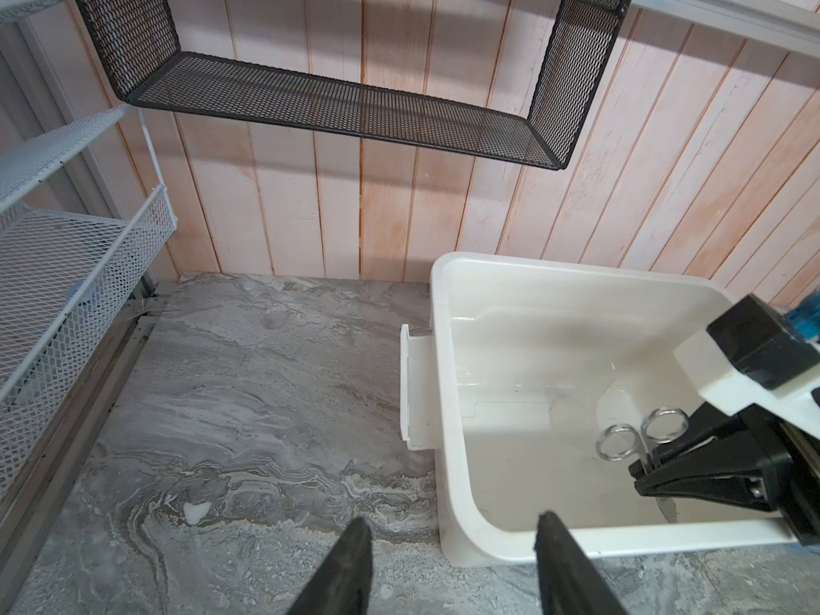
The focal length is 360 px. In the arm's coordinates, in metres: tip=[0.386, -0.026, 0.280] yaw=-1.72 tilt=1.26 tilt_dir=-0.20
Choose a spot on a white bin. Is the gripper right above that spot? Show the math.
White bin: at (441, 342)
Where the gripper would land: below the image
Error right in the image ≈ 0.012 m
Error up in the image ≈ 0.158 m
Image right, in the arm's axes = (cos(yaw), sin(yaw)) = (cos(-1.72), sin(-1.72)) = (-0.149, -0.989)
Image up, in the arm's axes = (-sin(yaw), cos(yaw)) = (0.989, -0.149)
Move = error right × image right + error up × image up = 0.012 × (-0.149, -0.989) + 0.158 × (0.989, -0.149) = (0.154, -0.035) m
Goal = tip + move = (0.386, -0.026) + (0.154, -0.035) = (0.540, -0.061) m
Length of the move = √(0.154² + (-0.035)²) = 0.158 m
Lined up (within 0.02 m)? 0.158 ≥ 0.02, so no
